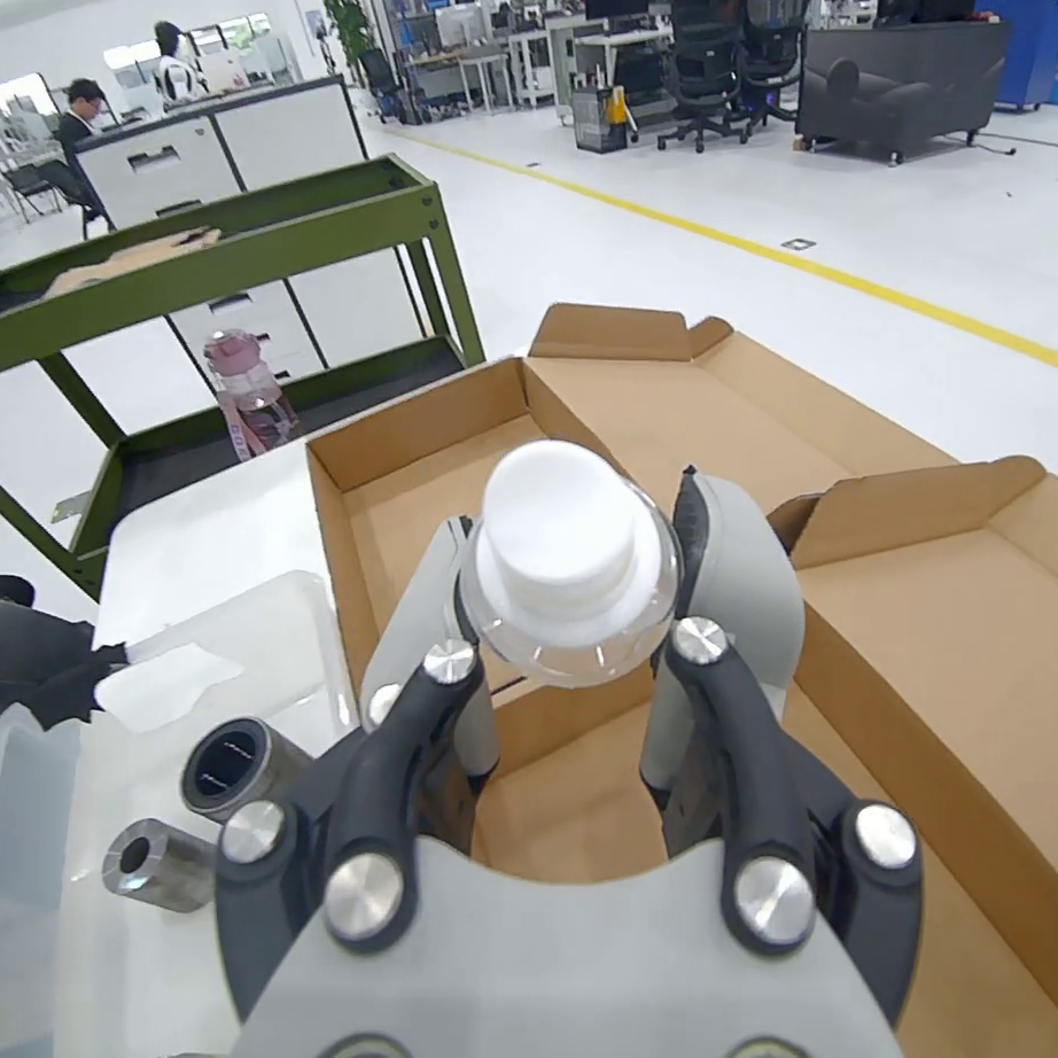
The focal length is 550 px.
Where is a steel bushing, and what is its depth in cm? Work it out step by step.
Location: (149, 864)
Edges: (149, 904), (175, 828)
Size in pixels = sqrt((175 - 149)**2 + (904 - 828)**2) = 80 px
Actual size ~ 4.1 cm
Depth = focal length * actual size / size in pixels = 550 * 4.1 / 80 = 28.2 cm
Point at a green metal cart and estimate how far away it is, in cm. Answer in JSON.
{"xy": [164, 282], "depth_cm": 60.2}
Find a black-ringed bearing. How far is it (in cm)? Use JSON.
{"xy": [227, 768], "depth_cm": 30.0}
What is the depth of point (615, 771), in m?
0.311
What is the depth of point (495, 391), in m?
0.541
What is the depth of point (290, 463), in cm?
59.0
